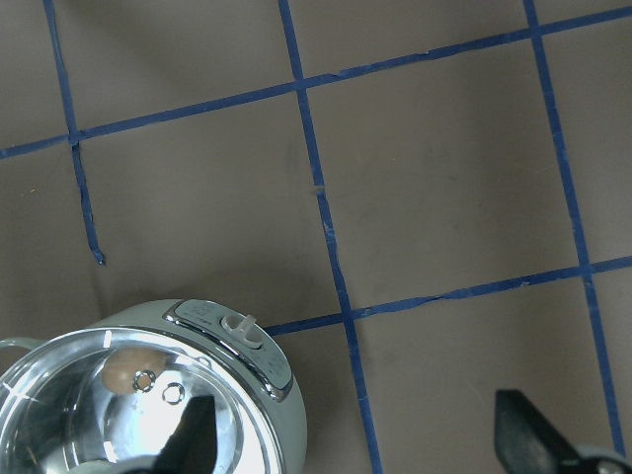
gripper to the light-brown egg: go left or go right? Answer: left
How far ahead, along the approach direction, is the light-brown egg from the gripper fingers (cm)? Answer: 23.1
